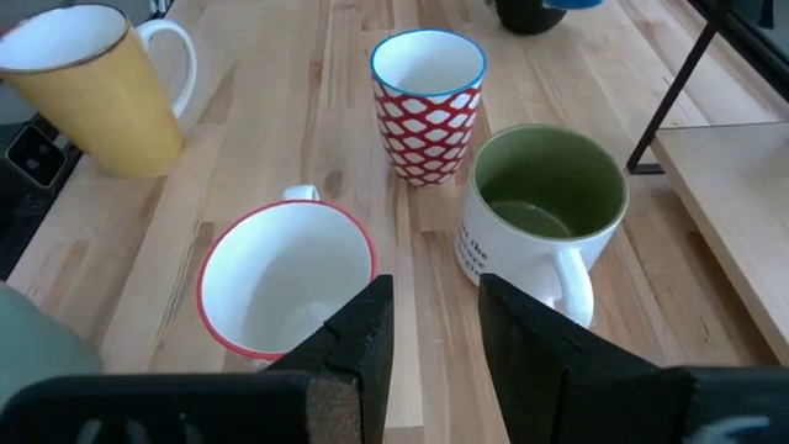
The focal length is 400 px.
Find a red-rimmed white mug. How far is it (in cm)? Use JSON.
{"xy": [286, 278], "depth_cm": 25.2}
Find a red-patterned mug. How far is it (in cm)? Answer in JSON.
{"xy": [429, 105], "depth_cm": 27.0}
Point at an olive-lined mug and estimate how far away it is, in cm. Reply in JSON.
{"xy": [541, 202], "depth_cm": 32.1}
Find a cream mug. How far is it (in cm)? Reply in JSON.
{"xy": [91, 91], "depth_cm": 29.0}
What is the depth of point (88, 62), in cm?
27.6
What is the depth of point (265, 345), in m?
0.243
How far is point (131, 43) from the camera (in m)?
0.301
